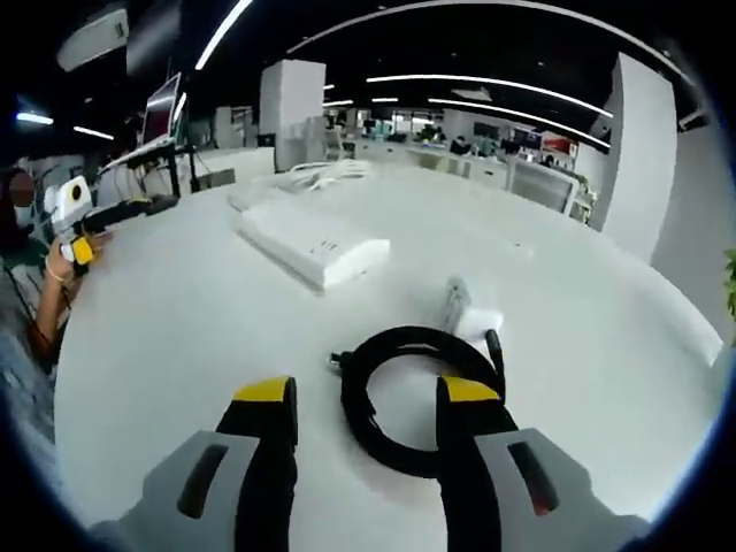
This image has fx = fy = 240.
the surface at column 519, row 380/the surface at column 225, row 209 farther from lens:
the surface at column 225, row 209
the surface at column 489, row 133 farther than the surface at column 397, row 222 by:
147.7 inches
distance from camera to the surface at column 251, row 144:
172.4 inches
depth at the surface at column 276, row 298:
8.3 inches
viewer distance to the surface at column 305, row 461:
3.8 inches
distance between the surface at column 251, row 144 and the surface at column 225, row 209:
209.4 inches
